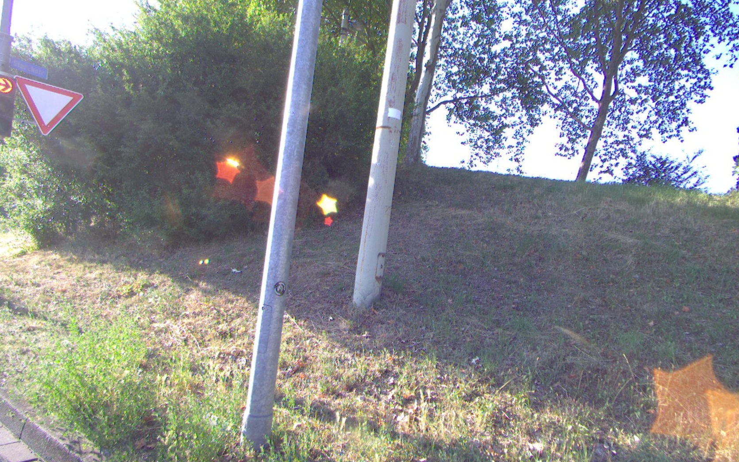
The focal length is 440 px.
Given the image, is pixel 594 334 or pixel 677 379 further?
pixel 594 334

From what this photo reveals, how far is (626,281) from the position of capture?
20.8 ft

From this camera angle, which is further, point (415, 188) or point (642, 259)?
point (415, 188)

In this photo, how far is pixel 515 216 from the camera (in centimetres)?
951

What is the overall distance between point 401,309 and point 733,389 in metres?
3.40

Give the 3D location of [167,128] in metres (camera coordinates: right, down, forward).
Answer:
(-3.76, -1.84, 8.54)

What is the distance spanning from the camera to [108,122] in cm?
901

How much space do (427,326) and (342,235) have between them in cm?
421

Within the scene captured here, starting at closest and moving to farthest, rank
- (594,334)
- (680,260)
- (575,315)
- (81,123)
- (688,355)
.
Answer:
(688,355), (594,334), (575,315), (680,260), (81,123)

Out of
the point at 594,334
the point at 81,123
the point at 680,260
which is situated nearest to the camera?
the point at 594,334

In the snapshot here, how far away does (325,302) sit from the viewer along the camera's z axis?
587 cm

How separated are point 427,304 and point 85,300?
5204 mm

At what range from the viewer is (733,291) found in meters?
5.80

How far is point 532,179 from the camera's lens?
40.1 ft

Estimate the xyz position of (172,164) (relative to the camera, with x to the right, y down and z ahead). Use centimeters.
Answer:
(-409, -132, 946)

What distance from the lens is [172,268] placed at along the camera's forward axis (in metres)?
7.86

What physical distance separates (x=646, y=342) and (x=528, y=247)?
10.0 feet

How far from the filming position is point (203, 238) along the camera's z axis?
8.67 metres

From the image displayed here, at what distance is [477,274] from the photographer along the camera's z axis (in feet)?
21.8

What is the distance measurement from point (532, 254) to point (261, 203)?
5627mm

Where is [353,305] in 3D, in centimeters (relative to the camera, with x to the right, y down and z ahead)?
(-20, 93, 570)

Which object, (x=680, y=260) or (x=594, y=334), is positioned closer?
(x=594, y=334)

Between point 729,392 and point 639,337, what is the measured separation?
966mm
